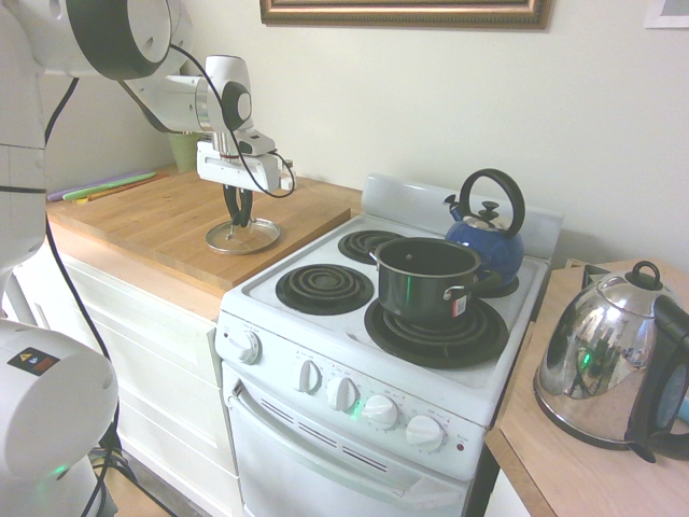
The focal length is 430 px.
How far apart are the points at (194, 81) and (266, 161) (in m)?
0.19
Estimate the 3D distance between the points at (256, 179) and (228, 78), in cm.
19.8
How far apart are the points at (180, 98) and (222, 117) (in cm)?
7.6
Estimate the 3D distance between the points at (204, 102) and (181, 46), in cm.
19.6
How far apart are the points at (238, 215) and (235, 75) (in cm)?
30.8
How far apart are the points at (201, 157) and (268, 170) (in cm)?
17.6
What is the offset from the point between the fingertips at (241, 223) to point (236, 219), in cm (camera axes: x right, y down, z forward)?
-1.1, -0.9, -0.4
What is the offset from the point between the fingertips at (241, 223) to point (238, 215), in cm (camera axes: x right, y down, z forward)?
-0.7, -1.7, 0.0
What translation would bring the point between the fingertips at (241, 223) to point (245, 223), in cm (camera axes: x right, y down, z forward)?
1.3, 0.1, -1.6
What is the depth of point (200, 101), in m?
0.72
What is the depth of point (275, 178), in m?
0.87
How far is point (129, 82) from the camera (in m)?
0.63
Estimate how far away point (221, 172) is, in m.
0.91
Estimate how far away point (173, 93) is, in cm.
72.2
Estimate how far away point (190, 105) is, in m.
0.72
